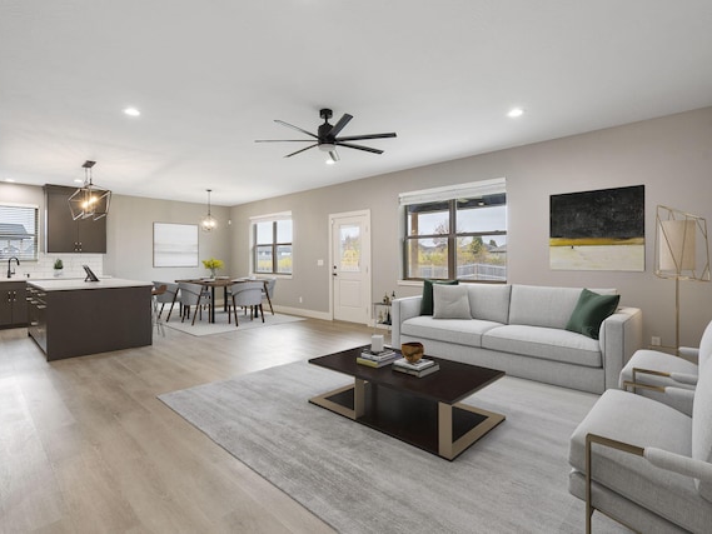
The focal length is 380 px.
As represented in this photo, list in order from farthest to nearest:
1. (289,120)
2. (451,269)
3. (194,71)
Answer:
(451,269) → (289,120) → (194,71)

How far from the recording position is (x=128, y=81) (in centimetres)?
307

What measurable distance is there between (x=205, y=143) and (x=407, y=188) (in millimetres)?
3059

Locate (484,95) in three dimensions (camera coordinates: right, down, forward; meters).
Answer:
(1.16, -1.55, 3.40)

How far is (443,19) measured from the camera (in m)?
2.33

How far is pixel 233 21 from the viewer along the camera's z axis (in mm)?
2338

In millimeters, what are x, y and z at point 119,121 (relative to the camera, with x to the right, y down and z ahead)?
(-2488, -1526, 3913)

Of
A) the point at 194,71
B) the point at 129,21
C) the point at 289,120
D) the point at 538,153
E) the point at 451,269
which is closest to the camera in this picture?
the point at 129,21

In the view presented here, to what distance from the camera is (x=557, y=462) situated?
7.16ft

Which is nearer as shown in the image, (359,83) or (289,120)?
(359,83)

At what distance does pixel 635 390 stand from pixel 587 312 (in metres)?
1.40

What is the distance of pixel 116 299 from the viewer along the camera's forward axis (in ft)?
15.7

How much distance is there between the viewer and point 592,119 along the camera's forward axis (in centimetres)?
397

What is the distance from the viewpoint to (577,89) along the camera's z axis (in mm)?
3275

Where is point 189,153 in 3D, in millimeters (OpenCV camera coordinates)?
(-2276, -1556, 5098)

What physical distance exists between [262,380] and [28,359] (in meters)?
3.02

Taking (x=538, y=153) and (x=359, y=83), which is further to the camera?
(x=538, y=153)

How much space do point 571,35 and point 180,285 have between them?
641 cm

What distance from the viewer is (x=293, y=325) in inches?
262

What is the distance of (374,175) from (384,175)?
0.70 ft

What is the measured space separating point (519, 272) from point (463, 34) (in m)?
3.24

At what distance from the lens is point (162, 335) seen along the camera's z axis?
5.64 m

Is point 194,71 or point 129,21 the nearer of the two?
point 129,21
